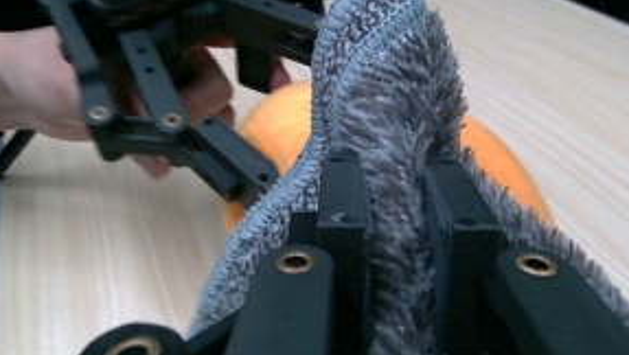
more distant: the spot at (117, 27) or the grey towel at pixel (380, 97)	the spot at (117, 27)
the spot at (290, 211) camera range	3.8 inches
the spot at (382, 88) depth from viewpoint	3.4 inches
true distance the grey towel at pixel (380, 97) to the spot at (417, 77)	0.3 inches
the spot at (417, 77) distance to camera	3.5 inches
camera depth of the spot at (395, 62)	3.4 inches
